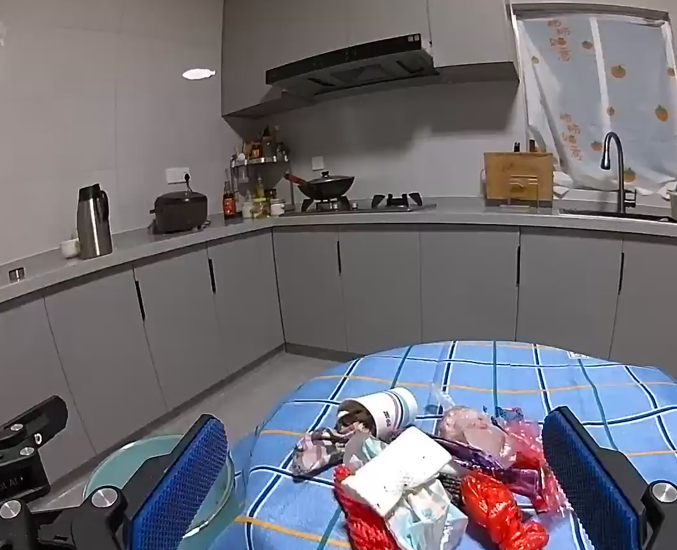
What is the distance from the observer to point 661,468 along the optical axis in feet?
0.918

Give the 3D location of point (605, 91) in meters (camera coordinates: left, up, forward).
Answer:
(-1.402, 1.042, 1.570)

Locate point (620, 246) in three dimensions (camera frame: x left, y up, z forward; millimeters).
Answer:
(-1076, 130, 1209)

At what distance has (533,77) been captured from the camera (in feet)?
5.697

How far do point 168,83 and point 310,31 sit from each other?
0.876m

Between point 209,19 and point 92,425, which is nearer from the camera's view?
point 92,425

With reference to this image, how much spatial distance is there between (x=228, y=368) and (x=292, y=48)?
1801 mm

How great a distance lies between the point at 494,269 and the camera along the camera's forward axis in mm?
1505

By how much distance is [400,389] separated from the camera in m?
0.483

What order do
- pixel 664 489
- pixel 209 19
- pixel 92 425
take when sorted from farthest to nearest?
pixel 209 19, pixel 92 425, pixel 664 489

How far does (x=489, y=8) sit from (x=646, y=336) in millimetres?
1636

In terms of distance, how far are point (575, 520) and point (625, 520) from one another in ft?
1.068

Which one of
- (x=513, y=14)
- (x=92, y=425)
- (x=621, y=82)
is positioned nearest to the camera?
(x=92, y=425)

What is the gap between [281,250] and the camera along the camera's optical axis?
206.1 centimetres

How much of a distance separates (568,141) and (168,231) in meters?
2.112

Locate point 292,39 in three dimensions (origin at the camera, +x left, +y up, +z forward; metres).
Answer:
(0.299, 1.380, 1.977)

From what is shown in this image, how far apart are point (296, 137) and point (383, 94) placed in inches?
26.69

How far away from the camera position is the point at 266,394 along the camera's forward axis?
5.848ft

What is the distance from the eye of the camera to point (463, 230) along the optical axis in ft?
5.054

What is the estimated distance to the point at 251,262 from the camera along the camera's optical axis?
1.947 meters

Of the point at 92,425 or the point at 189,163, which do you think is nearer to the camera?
the point at 92,425

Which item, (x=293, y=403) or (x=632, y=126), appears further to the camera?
(x=632, y=126)

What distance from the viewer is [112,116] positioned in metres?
1.697
